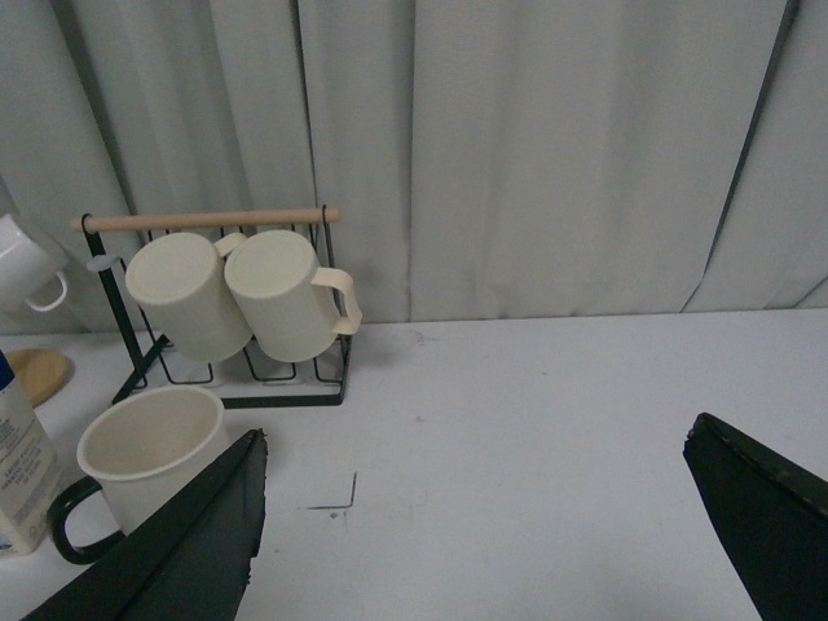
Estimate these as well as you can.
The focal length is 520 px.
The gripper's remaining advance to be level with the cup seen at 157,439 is 8.9 in.
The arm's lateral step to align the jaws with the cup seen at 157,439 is 8.4 in to the left.
